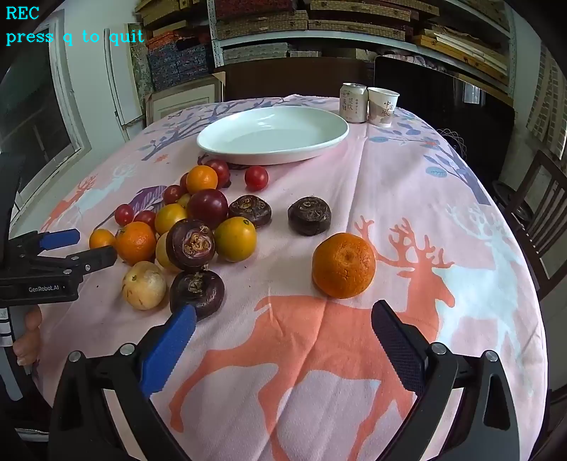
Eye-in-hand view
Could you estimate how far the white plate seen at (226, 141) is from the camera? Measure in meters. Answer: Looks like 0.36 m.
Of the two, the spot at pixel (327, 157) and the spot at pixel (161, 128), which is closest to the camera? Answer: the spot at pixel (327, 157)
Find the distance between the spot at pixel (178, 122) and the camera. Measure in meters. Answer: Roughly 0.53 m.
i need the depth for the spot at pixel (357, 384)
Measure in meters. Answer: Looks like 0.11 m.
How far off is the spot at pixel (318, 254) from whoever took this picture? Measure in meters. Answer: Its depth is about 0.15 m.
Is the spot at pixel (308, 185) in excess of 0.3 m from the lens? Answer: no
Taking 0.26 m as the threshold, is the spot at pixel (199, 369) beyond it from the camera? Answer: no
